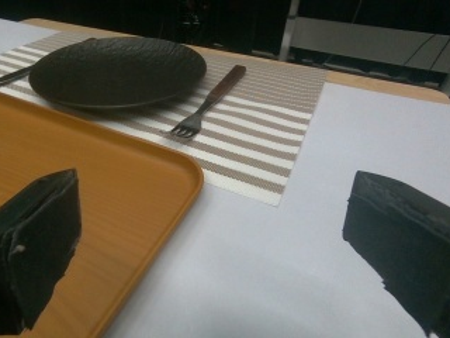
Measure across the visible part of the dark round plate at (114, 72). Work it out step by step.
Actual size ≈ 20.6 cm
Opposite edges: (29, 79), (206, 66)
Size in pixels = sqrt((206 - 29)^2 + (79 - 66)^2) = 177 px
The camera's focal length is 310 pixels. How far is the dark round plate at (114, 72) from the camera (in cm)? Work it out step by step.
Distance = focal length * actual size / size in pixels = 310 * 20.6 / 177 = 36.1 cm
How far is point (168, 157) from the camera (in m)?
0.258
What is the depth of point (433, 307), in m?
0.063
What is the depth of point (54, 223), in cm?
7.3
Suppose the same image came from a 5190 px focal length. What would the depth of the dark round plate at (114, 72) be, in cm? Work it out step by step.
Distance = focal length * actual size / size in pixels = 5190 * 20.6 / 177 = 604.0 cm
